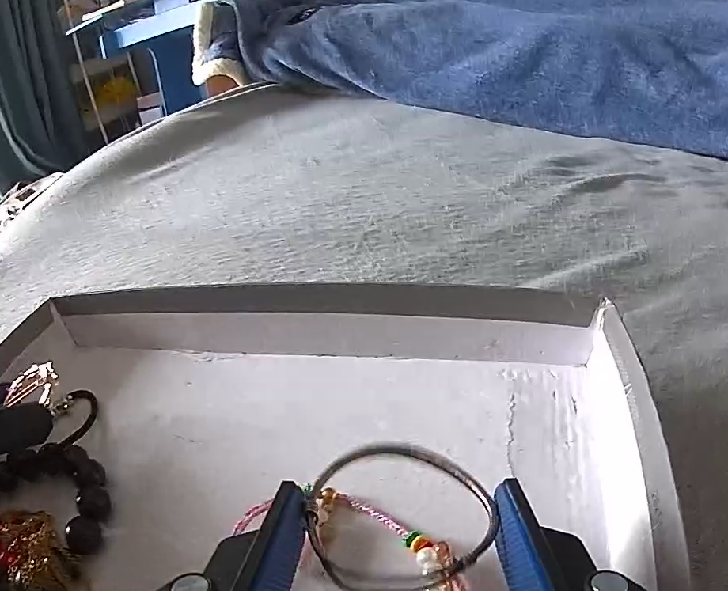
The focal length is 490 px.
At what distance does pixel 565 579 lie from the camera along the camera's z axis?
7.0 centimetres

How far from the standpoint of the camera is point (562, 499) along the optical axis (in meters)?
0.141

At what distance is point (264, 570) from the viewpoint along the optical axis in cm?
8.0

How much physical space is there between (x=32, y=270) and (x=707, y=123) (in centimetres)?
82.1

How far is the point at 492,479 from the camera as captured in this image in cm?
15.3

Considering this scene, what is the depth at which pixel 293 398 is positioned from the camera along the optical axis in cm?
19.9

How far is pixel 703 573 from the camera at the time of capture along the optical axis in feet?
0.360

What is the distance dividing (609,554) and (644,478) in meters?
0.029

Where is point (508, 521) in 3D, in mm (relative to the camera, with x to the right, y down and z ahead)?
(33, 51, 99)

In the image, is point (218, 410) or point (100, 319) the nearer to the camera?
point (218, 410)

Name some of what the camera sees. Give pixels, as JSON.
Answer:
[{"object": "thin dark wire bangle", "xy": [402, 459]}]

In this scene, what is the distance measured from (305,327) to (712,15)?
83.6cm

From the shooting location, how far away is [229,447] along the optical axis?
0.180m

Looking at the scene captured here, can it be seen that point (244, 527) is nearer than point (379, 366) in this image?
Yes

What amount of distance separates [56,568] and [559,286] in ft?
0.909

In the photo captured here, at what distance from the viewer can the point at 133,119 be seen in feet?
6.216

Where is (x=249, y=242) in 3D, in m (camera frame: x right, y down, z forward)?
(-0.082, -0.040, 0.347)

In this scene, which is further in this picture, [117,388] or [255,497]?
[117,388]
